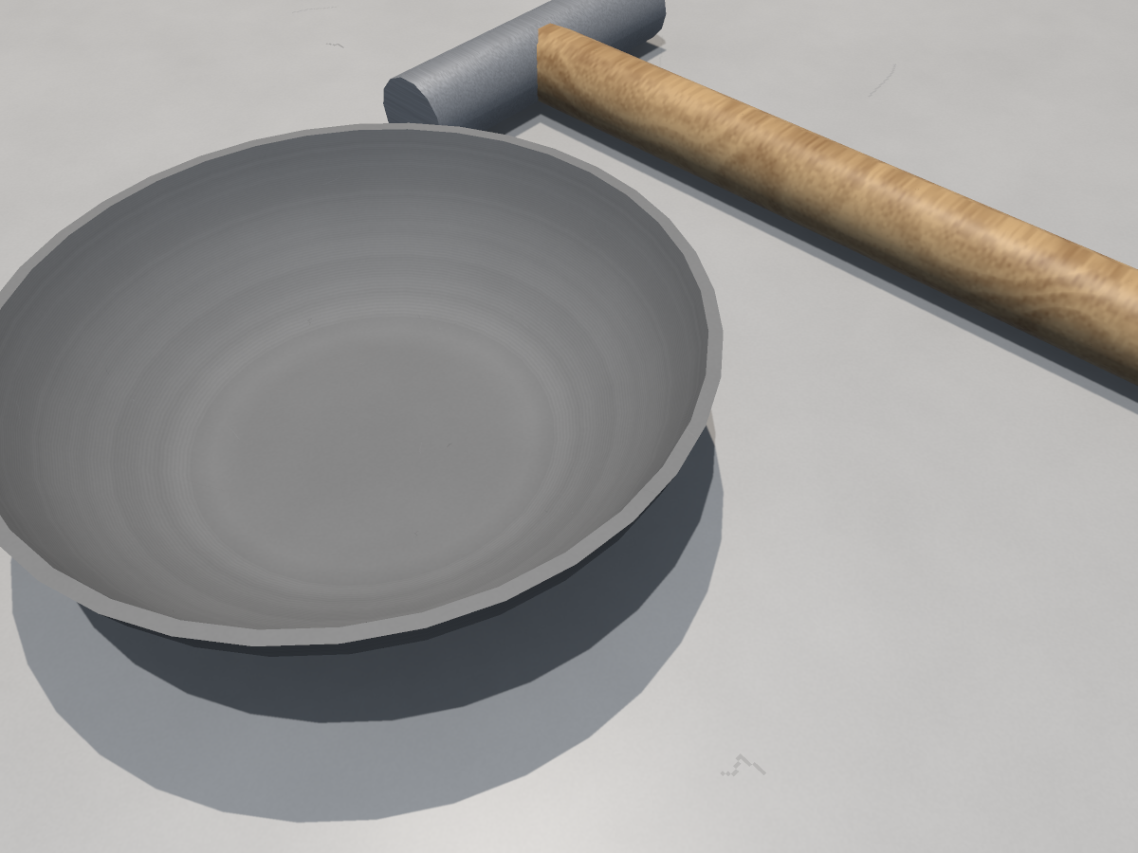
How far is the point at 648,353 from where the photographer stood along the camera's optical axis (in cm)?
23.0

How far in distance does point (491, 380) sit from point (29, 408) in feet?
0.33

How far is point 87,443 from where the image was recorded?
0.22 m

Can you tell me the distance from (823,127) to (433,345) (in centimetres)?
16.3

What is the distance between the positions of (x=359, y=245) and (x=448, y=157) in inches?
1.29

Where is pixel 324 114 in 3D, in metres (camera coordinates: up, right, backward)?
(0.106, -0.083, -0.341)

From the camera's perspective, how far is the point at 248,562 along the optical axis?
0.21 meters

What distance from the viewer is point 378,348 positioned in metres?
0.26

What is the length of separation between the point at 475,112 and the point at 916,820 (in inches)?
9.21

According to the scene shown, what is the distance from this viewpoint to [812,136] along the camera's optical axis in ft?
0.93

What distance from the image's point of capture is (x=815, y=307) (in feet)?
0.90

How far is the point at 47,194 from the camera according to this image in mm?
309

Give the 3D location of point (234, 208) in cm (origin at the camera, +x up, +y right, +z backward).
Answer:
(5.5, -8.5, -25.6)

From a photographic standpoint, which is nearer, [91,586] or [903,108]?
[91,586]

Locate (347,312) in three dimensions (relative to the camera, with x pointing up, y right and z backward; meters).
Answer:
(0.030, -0.058, -0.263)

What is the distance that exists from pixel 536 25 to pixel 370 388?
5.97 inches

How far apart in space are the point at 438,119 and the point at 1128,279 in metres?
0.19

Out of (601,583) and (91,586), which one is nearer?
(91,586)

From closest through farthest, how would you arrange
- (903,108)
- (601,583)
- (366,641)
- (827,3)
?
(366,641)
(601,583)
(903,108)
(827,3)

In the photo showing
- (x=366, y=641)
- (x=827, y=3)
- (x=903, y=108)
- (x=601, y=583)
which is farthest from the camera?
(x=827, y=3)

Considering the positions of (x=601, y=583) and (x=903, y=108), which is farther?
(x=903, y=108)

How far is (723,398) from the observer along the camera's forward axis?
0.25m

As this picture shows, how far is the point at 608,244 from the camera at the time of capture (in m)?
0.25
